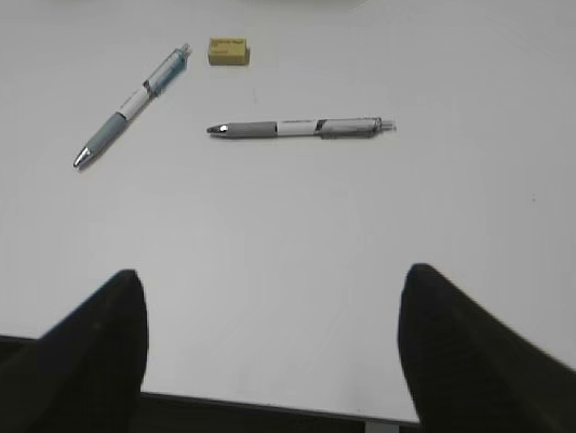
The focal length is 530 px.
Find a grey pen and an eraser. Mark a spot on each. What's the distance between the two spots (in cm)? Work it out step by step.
Grey pen: pixel (174, 65), depth: about 44.5 cm
Eraser: pixel (227, 52), depth: about 44.7 cm
Difference across the image: about 4.6 cm
Depth difference = 44.7 - 44.5 = 0.2 cm
Straight-line distance = sqrt(difference across the image^2 + depth difference^2) = sqrt(4.6^2 + 0.2^2) = 4.6 cm
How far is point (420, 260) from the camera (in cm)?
35.7
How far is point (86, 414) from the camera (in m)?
0.087
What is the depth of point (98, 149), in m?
0.401
